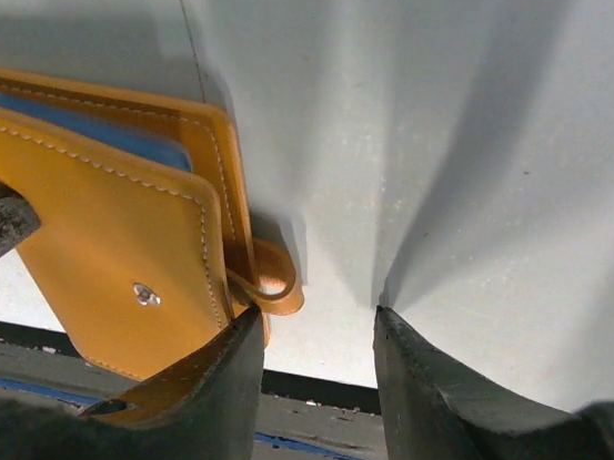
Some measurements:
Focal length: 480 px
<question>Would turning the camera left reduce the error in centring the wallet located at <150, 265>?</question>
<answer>yes</answer>
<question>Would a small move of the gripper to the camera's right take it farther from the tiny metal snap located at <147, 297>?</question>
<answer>yes</answer>
